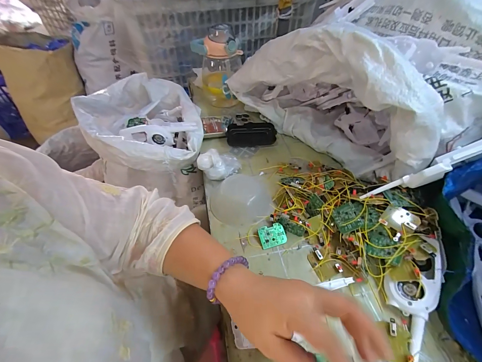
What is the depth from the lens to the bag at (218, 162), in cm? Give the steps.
Edges: (197, 164), (240, 164)
Real size across the line of sight ~ 8.6 cm
Size in the image = 240 - 197 = 43 px
Focal length ~ 230 px
Depth = focal length * real size / size in the image = 230 * 8.6 / 43 = 46.0 cm
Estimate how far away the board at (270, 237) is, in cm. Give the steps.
Edges: (259, 239), (285, 231)
Real size across the line of sight ~ 4.3 cm
Size in the image = sqrt((285 - 259)**2 + (239 - 231)**2) = 27 px
Depth = focal length * real size / size in the image = 230 * 4.3 / 27 = 36.6 cm
